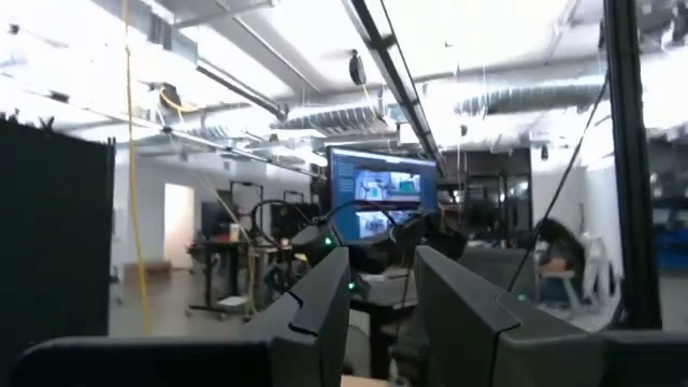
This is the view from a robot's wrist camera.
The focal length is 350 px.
Query: How far does the camera sit from point (17, 217)? [centimetres] No need to be exact.
Result: 173cm.
Query: What's the range from the camera to point (177, 60)? [centimetres] No need to be exact.
Result: 346cm.
Query: Is the camera closer to point (300, 126) than to point (633, 304)? (Y/N)
Result: N.
Query: Depth check: which is nearer the camera, point (543, 184) or point (335, 53)?
Result: Point (335, 53).
Query: How far is point (587, 56) from where the picture was taken? [centimetres] No need to be exact.
Result: 361cm.
